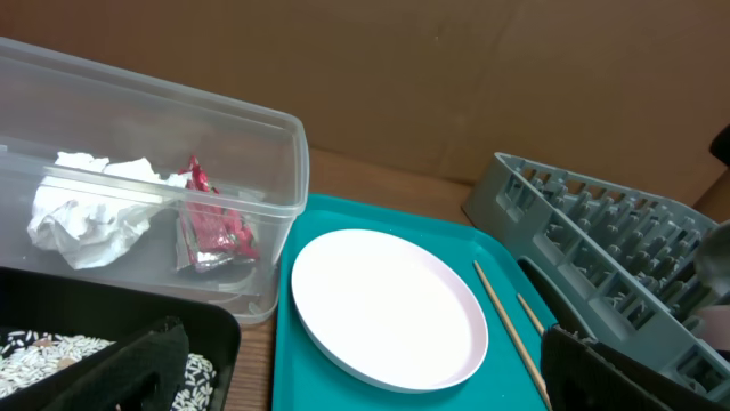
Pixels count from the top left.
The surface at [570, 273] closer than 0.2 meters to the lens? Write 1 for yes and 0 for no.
0
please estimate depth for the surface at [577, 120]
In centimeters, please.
67.9 centimeters
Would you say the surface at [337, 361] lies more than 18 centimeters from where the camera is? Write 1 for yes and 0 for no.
1
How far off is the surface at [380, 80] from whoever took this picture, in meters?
0.575 meters
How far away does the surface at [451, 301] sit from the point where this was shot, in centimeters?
37.7 centimeters
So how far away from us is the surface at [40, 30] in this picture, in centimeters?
47.8 centimeters
